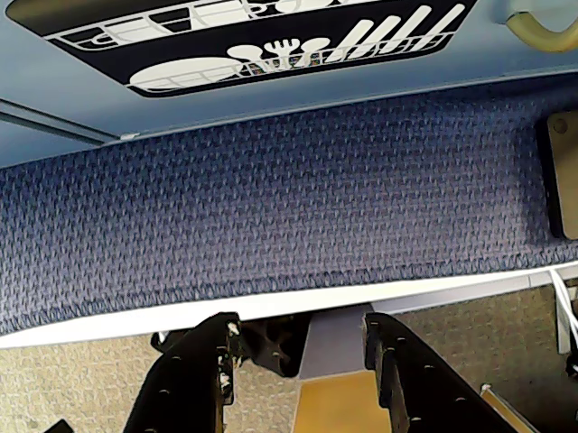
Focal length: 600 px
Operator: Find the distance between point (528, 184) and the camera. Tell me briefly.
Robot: Point (528, 184) sits about 0.29 m away.
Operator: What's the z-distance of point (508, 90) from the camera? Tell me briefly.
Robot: The depth is 0.29 m.
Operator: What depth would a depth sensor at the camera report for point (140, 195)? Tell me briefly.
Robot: About 0.29 m.
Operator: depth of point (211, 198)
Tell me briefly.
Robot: Approximately 0.29 m.
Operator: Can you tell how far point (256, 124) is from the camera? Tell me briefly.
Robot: 0.29 m from the camera.
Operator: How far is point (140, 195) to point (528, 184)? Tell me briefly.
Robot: 0.19 m or so.
